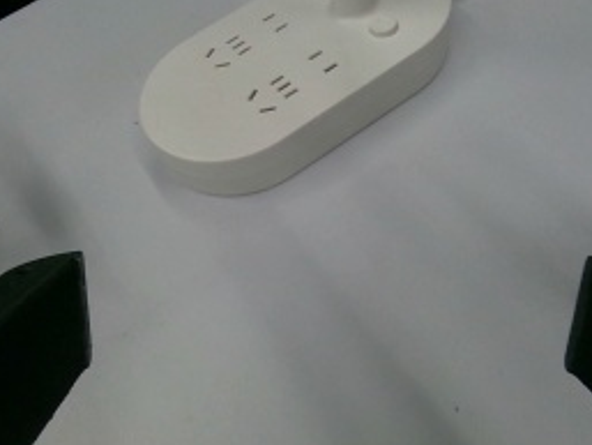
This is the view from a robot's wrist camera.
Q1. What's the camera's distance to point 540,130? Roughly is fine. Spell it out.
A1. Ten inches.

Q2. Work out how far point 305,141 is from the camera's viewpoint. Roughly is fine. Spell it out.
A2. Ten inches.

Q3. Give me the range from the camera to point 390,93. Roughly is fine. Spell it out.
A3. Ten inches.

Q4. Tell me which of point 49,102 and point 475,151 is more distant from the lens.
A4. Point 49,102.

